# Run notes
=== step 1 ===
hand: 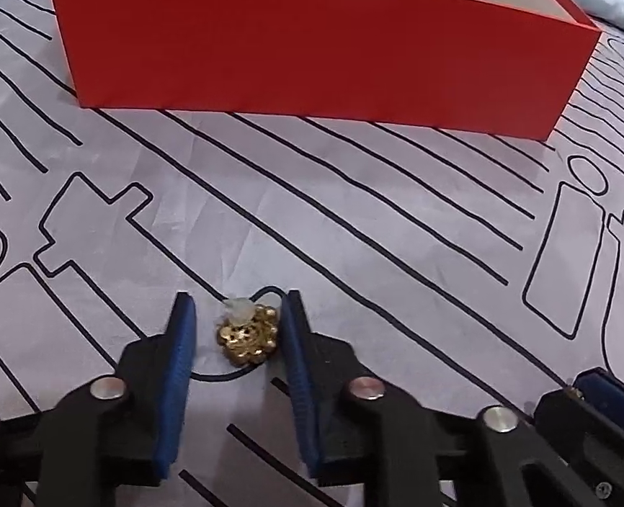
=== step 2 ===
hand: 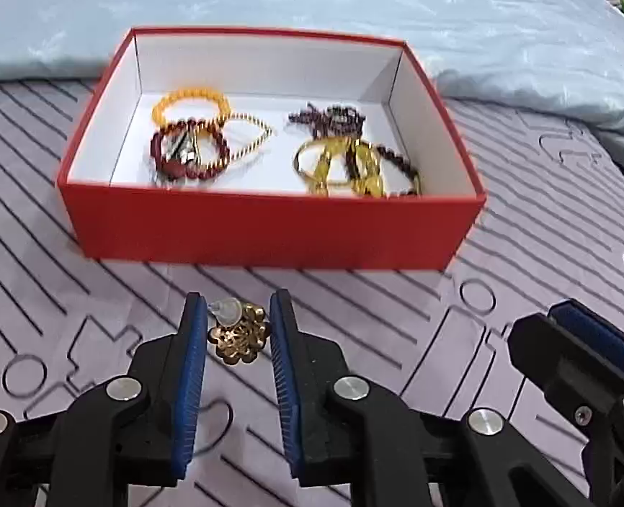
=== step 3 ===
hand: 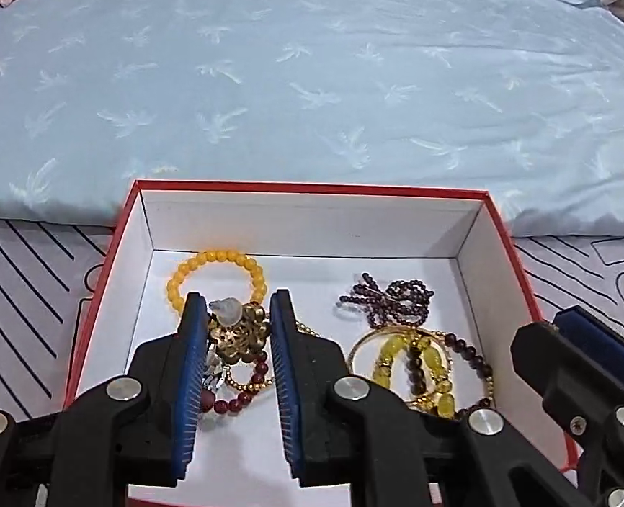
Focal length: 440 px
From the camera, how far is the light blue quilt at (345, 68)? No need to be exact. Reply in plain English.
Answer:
The camera's distance to the light blue quilt at (345, 68) comes out to 17 inches.
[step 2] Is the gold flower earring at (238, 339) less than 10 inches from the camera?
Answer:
yes
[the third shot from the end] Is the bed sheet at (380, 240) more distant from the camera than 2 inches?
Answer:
yes
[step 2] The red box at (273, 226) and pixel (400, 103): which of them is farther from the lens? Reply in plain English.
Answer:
Comparing the red box at (273, 226) with pixel (400, 103), the object at greater depth is pixel (400, 103).
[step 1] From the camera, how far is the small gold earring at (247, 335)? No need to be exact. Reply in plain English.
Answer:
The camera sees the small gold earring at (247, 335) at a depth of 5 inches.
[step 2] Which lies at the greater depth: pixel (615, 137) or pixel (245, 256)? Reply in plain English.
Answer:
In terms of distance to the camera, between pixel (615, 137) and pixel (245, 256) the larger belongs to pixel (615, 137).
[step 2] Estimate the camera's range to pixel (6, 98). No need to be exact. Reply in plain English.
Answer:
The z-distance from the camera to pixel (6, 98) is 12 inches.
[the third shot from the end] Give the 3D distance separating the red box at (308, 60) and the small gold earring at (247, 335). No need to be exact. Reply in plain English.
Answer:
Measured in 3D, the distance from the red box at (308, 60) to the small gold earring at (247, 335) is 4 inches.
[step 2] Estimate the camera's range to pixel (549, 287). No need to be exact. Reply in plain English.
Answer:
The estimated depth of pixel (549, 287) from the camera is 11 inches.
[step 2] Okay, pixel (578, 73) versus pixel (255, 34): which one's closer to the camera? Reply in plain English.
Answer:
Comparing pixel (578, 73) with pixel (255, 34), the nearer to the camera is pixel (255, 34).
